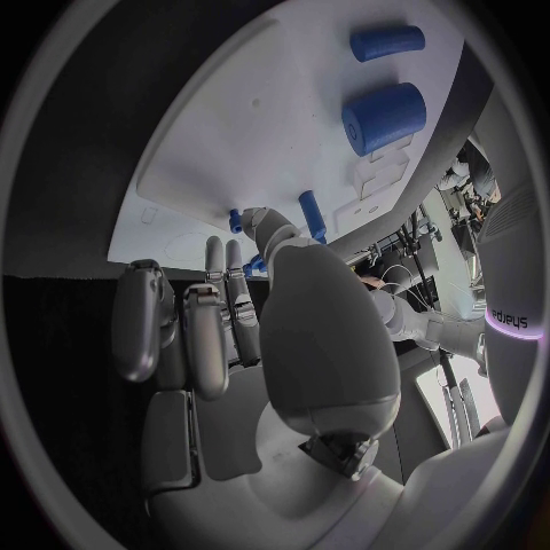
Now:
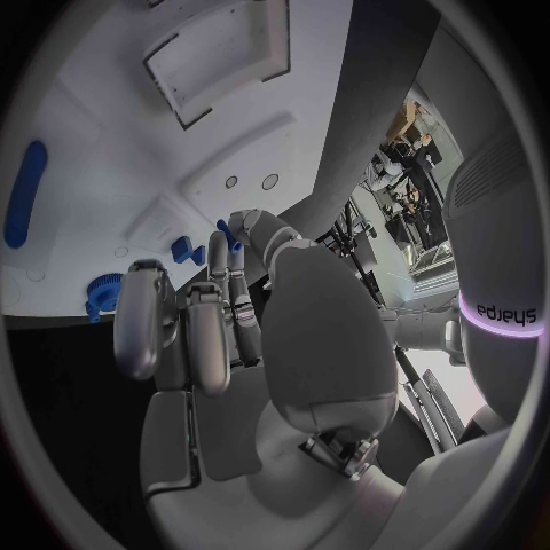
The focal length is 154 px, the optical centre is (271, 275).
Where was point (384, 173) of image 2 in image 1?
[451, 173]
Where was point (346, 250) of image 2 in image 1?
[409, 251]
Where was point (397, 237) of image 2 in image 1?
[462, 245]
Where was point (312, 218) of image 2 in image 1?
[386, 222]
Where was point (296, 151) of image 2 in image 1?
[389, 193]
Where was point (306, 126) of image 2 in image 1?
[397, 182]
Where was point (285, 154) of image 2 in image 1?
[384, 195]
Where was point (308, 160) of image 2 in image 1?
[394, 195]
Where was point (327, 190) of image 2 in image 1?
[400, 205]
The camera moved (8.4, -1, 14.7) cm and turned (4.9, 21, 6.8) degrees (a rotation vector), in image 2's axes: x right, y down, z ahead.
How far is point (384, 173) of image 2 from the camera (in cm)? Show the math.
Same point in image 1: (451, 173)
Lens distortion: too large to triangulate
Estimated depth ≈ 201.1 cm
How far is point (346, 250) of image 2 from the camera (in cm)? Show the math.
Same point in image 1: (409, 251)
Lens distortion: too large to triangulate
Estimated depth ≈ 81.1 cm
